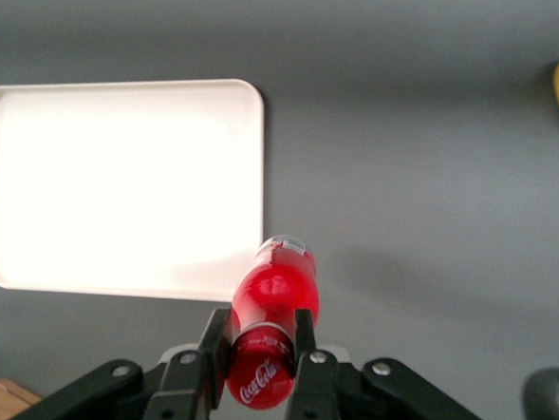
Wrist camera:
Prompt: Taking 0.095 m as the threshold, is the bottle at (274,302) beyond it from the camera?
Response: yep

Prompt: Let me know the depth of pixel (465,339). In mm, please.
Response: approximately 423 mm

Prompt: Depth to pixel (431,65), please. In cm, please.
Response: approximately 40.9 cm

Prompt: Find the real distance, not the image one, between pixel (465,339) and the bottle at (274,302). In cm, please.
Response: approximately 33.9 cm

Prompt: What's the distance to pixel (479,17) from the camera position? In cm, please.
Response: approximately 39.9 cm

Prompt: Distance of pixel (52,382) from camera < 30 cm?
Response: nope

